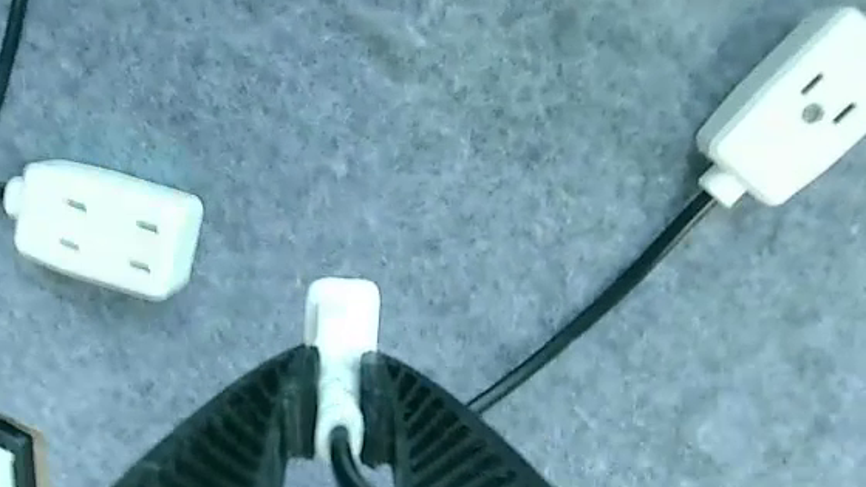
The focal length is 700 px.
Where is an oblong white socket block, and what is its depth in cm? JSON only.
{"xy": [109, 226], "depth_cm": 20.1}
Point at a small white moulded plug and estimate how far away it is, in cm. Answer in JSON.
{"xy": [342, 313], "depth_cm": 14.0}
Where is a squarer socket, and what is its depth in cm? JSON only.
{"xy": [790, 105], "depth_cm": 18.5}
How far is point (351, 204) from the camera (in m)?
0.21
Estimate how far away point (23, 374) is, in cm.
23.2
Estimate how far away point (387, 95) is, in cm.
20.8
